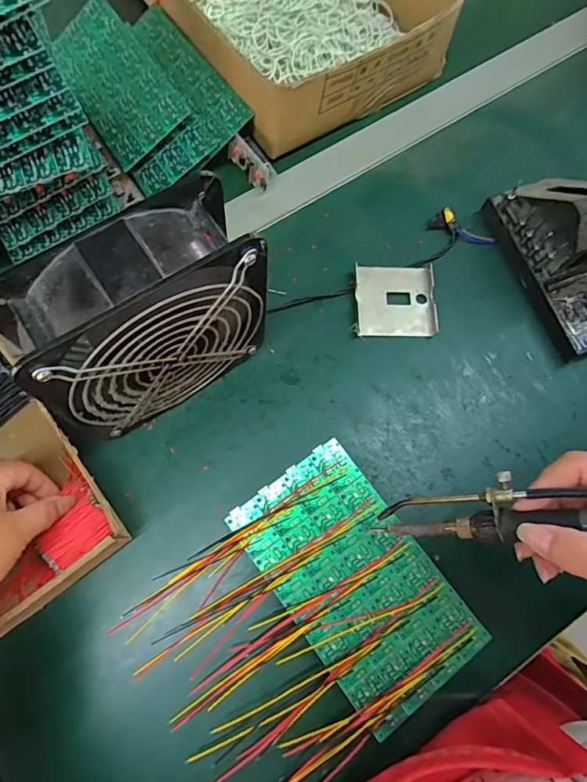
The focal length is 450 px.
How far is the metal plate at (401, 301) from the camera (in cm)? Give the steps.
Endpoints: (355, 301), (435, 301)
True size ≈ 6.9 cm
Apparent size = 435 - 355 = 80 px
Depth = focal length · true size / apparent size = 450 · 6.9 / 80 = 38.8 cm
